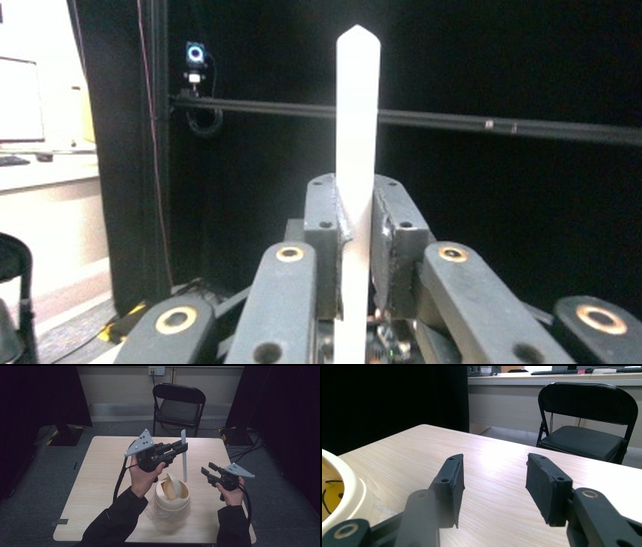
> distance from point x=300, y=77 to point x=516, y=220? I need it in feet. Answer in a sentence.
They're about 3.2 feet apart.
> camera to point x=34, y=185 distance pls
I need it in feet. Tell me briefly.
Depth: 4.3 feet.
> Please tell me whether point x=516, y=220 or point x=42, y=99 is farther from the camera. Answer in a sentence.
Point x=42, y=99 is deeper.
> How far is point x=413, y=133 from point x=42, y=99? I need it in feet. Tell me briefly.
~5.5 feet
> Not the pixel distance, the real one: how far is point x=546, y=84 from point x=34, y=185? I need it in feet. Tell me briefly.
Just about 6.2 feet.
> Ranking point x=476, y=107 and point x=300, y=77 by distance from the camera, which comes out farther? Answer in a sentence.
That's point x=300, y=77.
